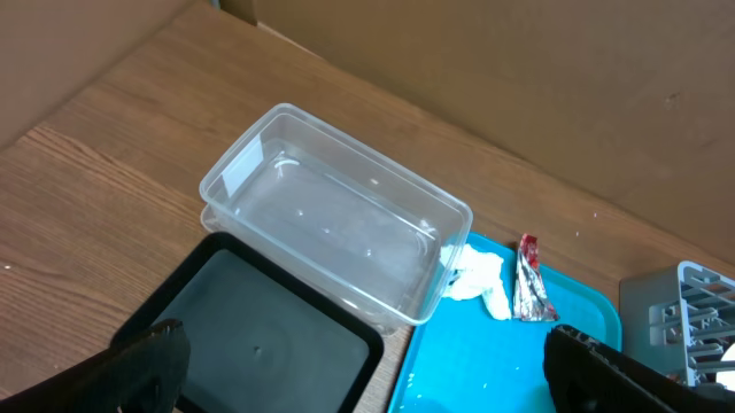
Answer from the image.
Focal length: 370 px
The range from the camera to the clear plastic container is 57.0cm.
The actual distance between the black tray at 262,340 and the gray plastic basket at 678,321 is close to 56.4cm.
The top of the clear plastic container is 10.1cm above the work surface.
